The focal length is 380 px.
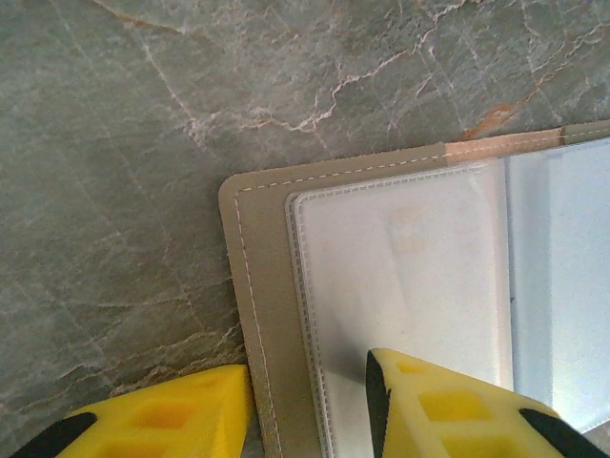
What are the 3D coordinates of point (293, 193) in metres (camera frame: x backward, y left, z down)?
(-0.089, 0.002, -0.009)

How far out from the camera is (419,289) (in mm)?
102

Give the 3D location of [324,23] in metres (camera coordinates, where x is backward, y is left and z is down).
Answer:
(-0.088, -0.006, -0.049)

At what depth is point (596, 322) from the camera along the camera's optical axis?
12.4 centimetres

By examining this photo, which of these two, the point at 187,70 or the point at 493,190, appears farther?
the point at 493,190

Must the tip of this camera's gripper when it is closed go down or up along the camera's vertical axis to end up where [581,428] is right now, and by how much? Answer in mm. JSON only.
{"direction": "down", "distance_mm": 34}

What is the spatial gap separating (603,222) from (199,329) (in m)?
0.128

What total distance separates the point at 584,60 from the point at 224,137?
0.370 ft

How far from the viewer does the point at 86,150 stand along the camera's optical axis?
0.076m

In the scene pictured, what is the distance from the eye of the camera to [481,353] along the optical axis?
0.367 feet

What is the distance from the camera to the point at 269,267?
3.58 inches

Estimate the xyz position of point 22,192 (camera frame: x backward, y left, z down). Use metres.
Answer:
(-0.074, 0.055, -0.007)

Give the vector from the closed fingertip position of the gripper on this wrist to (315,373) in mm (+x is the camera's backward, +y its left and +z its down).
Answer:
(-5, -3, 3)

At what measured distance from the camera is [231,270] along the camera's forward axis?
8.9cm

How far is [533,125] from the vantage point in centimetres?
11.1

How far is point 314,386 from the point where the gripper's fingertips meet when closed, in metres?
0.009

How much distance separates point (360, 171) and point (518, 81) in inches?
2.25

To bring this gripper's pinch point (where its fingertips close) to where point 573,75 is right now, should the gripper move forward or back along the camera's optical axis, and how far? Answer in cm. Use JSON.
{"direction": "forward", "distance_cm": 2.0}

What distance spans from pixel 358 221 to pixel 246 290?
33 mm

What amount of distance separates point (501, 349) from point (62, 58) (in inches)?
5.35

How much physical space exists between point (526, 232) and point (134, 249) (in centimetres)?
10.7

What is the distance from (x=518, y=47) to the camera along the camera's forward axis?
10.6cm

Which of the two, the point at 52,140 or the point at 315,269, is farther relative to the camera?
the point at 315,269

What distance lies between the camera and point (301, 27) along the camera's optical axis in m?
0.086
